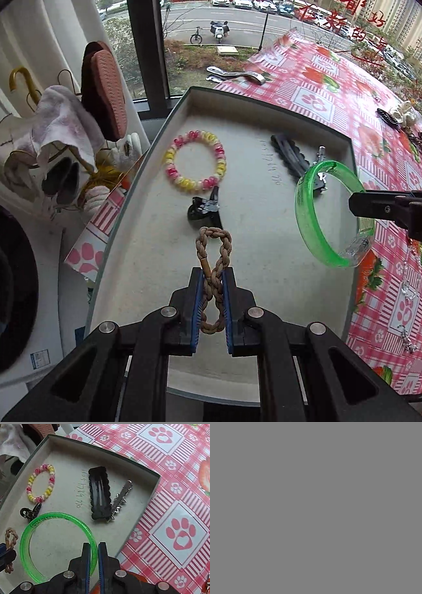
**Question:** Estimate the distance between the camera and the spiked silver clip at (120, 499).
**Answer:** Depth: 191 millimetres.

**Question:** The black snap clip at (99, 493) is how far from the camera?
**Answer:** 198 millimetres from the camera.

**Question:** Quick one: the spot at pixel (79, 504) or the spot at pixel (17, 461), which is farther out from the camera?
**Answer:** The spot at pixel (17, 461), I'd say.

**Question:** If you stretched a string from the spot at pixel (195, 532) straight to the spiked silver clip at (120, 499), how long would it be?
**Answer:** Close to 122 millimetres.

